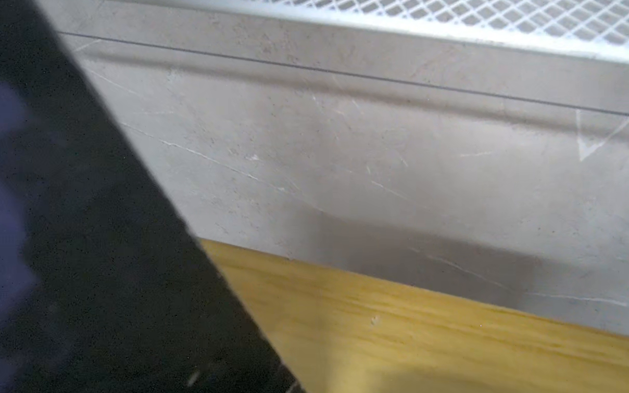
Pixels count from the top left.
[INFO] depth of point (353, 215): 12.7 inches
[INFO] point (555, 184) to point (457, 318) depth separation: 4.3 inches
[INFO] depth of point (173, 66): 12.3 inches
[INFO] point (358, 382) depth value: 4.2 inches
[INFO] true distance point (555, 184) to point (549, 348): 6.4 inches
[INFO] point-to-point distance point (529, 170)–point (353, 215): 6.0 inches
[INFO] range point (358, 382) to point (457, 318): 1.7 inches
